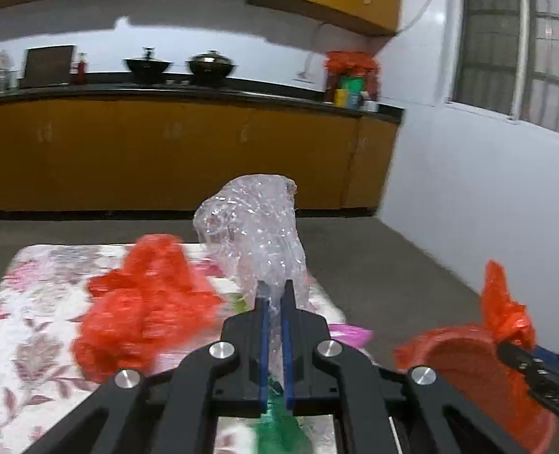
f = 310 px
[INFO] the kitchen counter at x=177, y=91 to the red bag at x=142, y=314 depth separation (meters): 1.16
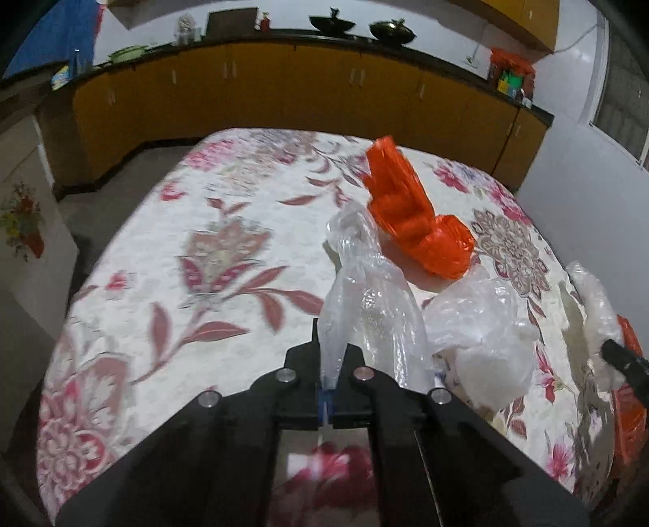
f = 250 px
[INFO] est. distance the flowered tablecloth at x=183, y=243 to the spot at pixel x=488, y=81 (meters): 2.42
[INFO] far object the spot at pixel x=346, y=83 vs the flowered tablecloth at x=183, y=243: spot at pixel x=346, y=83
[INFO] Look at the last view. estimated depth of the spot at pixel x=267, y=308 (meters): 0.15
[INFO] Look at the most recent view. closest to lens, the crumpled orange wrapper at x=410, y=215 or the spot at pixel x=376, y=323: spot at pixel x=376, y=323
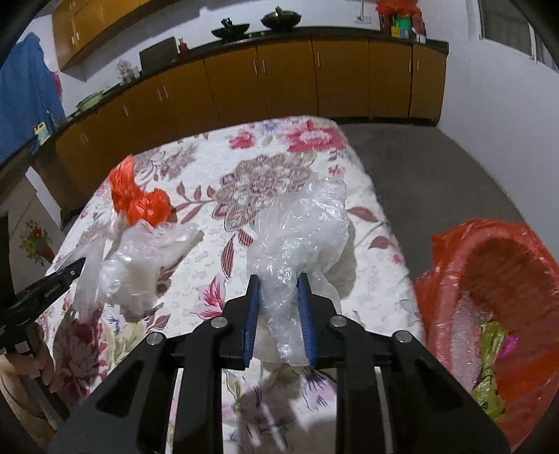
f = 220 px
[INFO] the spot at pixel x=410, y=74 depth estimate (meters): 1.12
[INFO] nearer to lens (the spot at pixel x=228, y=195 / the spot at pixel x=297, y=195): spot at pixel x=297, y=195
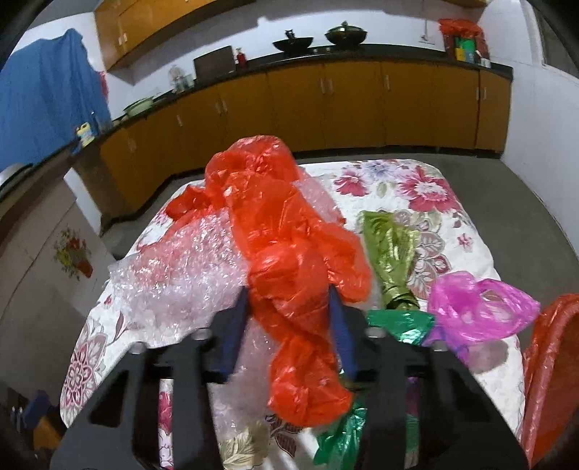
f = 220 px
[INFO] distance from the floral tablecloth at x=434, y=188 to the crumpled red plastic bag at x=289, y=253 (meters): 0.30
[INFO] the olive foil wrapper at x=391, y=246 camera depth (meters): 0.19
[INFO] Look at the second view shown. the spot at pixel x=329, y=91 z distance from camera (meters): 1.21
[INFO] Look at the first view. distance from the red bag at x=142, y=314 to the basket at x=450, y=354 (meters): 0.48
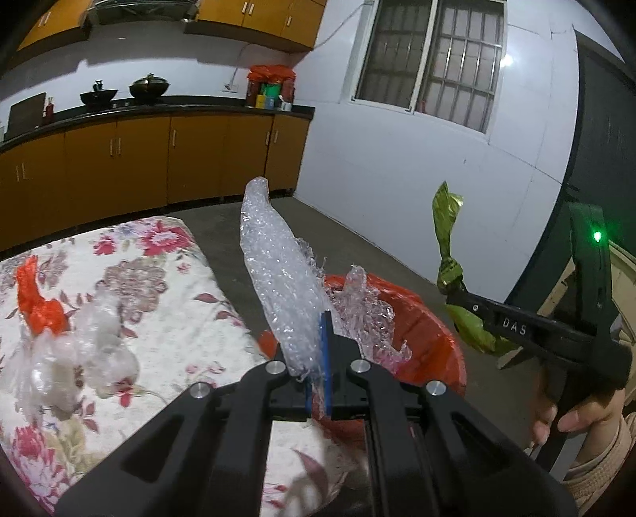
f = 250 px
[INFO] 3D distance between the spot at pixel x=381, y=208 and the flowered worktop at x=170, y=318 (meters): 1.56
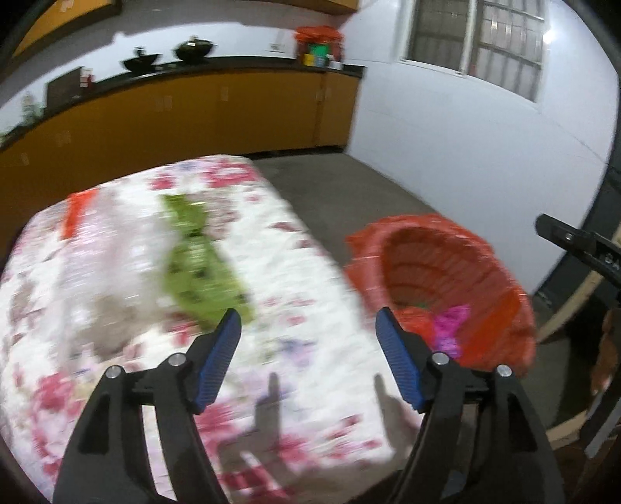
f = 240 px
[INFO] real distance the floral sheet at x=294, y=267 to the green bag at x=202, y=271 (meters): 0.09
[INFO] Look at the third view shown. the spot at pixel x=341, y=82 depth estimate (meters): 1.26
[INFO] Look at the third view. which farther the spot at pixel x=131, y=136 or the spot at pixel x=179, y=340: spot at pixel x=131, y=136
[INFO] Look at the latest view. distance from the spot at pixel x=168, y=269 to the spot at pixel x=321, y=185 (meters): 1.44
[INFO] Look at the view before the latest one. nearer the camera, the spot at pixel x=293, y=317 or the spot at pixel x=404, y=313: spot at pixel x=293, y=317
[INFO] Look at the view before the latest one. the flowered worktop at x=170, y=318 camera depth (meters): 0.26
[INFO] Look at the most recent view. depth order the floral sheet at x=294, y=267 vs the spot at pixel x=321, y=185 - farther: spot at pixel x=321, y=185
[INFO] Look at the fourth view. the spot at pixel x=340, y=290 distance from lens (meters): 0.11
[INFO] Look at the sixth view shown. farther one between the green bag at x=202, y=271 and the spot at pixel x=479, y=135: spot at pixel x=479, y=135
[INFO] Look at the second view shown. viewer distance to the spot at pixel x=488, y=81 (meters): 1.30
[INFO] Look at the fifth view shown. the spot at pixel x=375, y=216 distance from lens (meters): 1.68
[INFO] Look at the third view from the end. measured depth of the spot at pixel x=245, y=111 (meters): 1.40
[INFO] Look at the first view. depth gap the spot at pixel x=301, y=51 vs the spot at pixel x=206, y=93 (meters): 0.58
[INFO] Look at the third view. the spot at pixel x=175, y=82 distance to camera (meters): 1.19
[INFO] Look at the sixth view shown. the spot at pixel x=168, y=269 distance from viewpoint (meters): 0.17
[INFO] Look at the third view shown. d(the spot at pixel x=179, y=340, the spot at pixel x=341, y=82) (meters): 1.69
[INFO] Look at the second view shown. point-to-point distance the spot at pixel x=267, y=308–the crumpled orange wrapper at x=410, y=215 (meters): 0.12
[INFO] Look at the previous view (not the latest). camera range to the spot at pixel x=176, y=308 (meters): 0.28
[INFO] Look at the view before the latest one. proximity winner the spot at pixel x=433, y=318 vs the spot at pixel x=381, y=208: spot at pixel x=433, y=318
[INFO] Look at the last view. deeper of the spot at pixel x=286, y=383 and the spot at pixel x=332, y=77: spot at pixel x=332, y=77
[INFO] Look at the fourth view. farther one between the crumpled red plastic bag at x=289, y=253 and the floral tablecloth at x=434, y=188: floral tablecloth
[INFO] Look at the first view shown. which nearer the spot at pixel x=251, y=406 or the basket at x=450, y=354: spot at pixel x=251, y=406
